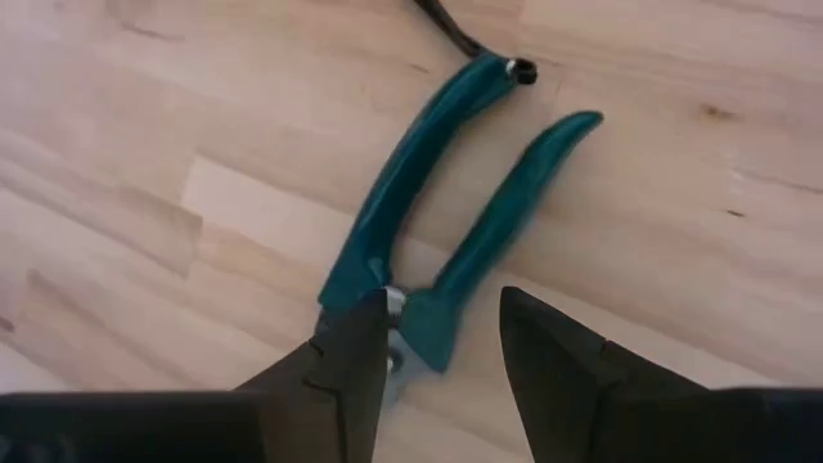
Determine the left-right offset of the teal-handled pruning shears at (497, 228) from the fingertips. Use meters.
right by 0.016 meters
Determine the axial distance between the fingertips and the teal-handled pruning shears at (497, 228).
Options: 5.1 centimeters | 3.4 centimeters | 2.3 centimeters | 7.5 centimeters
2.3 centimeters
